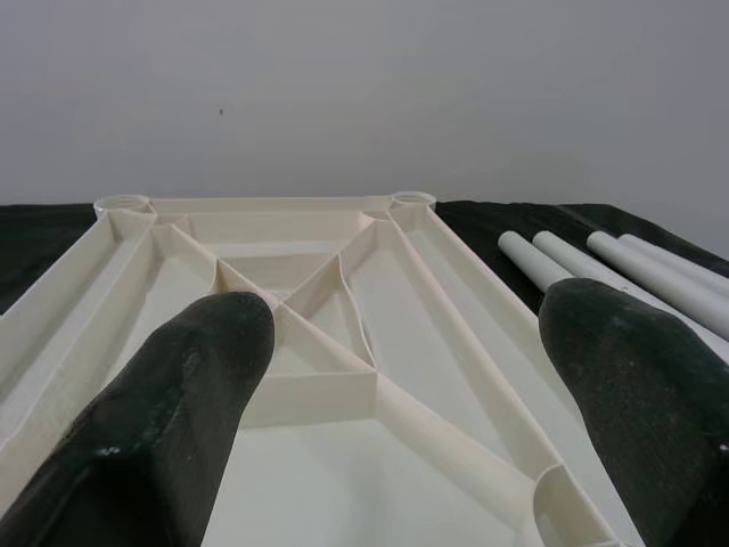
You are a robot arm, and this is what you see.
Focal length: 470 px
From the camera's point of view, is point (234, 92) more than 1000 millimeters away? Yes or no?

no

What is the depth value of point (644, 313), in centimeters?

About 7.7 centimeters from the camera.

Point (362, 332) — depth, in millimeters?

317 millimeters, roughly.

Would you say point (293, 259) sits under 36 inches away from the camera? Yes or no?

yes

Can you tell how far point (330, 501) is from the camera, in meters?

0.209 meters or so.

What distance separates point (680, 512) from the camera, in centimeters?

Somewhere near 6.2 centimeters.

